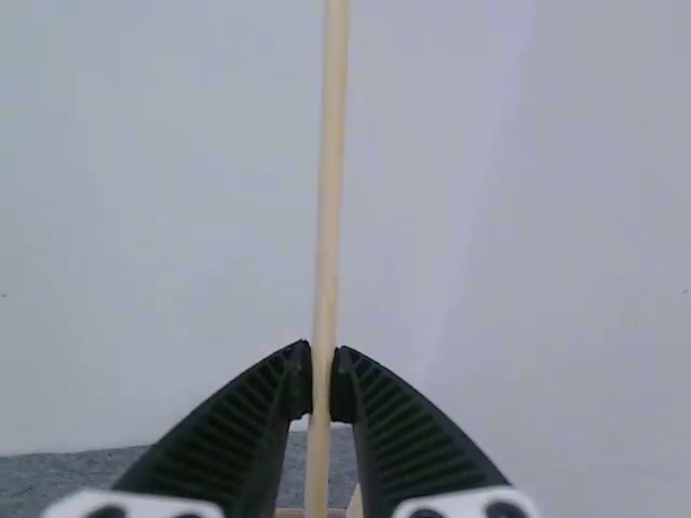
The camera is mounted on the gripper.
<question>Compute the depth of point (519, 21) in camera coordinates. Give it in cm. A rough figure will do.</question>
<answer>43 cm.</answer>
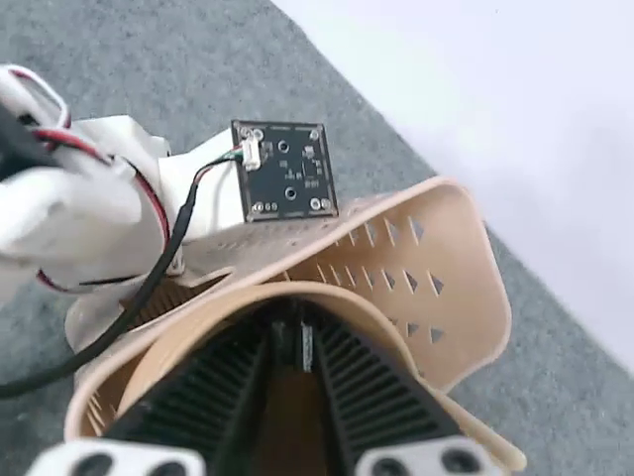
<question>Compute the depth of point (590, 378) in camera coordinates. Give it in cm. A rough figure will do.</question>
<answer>38 cm.</answer>
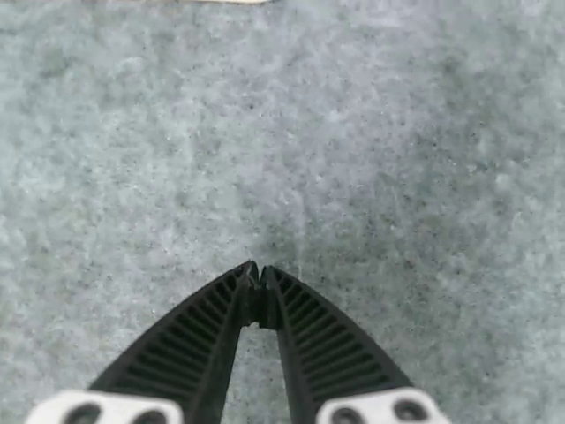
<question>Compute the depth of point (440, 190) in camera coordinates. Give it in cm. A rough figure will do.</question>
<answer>14 cm.</answer>
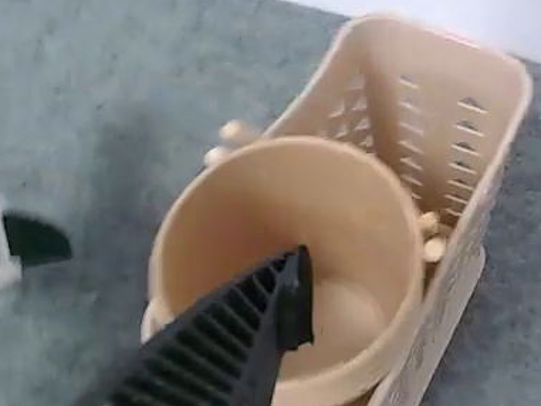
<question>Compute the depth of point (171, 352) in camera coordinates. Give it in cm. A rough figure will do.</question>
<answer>10 cm.</answer>
